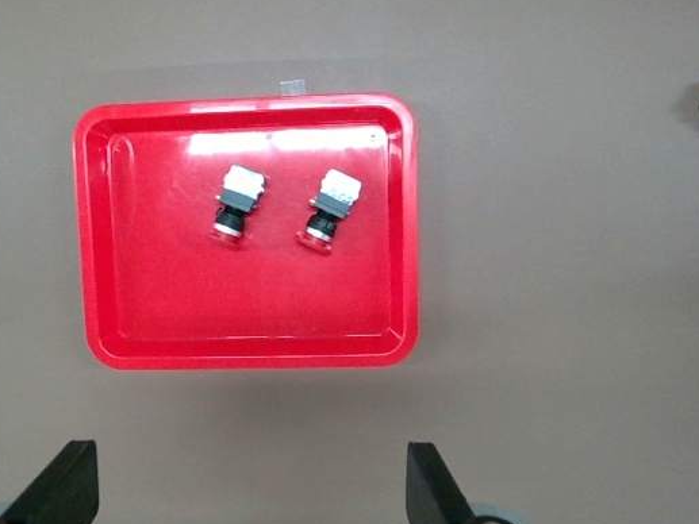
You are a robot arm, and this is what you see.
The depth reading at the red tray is fifty-four centimetres.
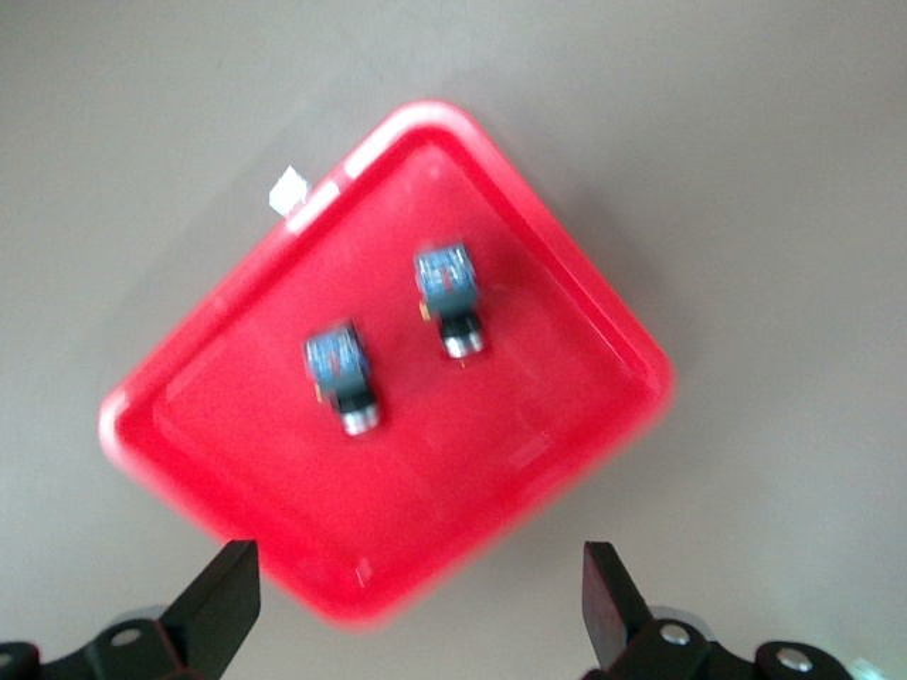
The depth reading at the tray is forty-two centimetres.
